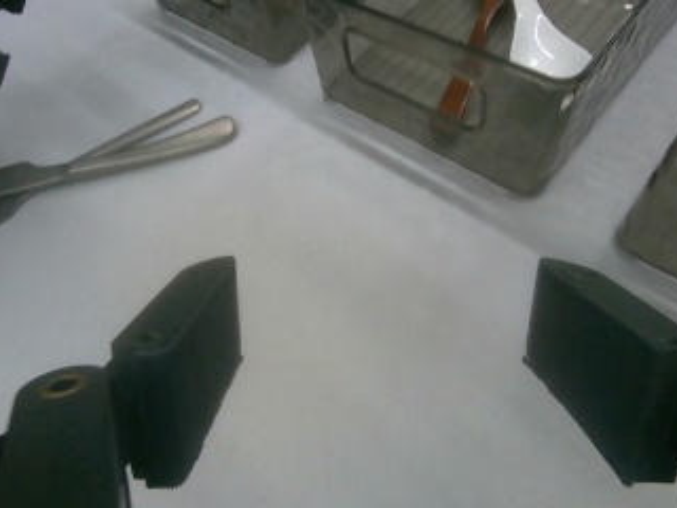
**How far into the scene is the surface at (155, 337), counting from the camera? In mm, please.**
About 69 mm

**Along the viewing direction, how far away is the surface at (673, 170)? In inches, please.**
About 6.5 in

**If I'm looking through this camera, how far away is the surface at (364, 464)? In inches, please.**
About 7.4 in

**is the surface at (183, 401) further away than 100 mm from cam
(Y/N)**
N

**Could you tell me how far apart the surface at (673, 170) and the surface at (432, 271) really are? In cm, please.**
About 10.5 cm

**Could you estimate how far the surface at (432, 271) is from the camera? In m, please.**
About 0.225 m

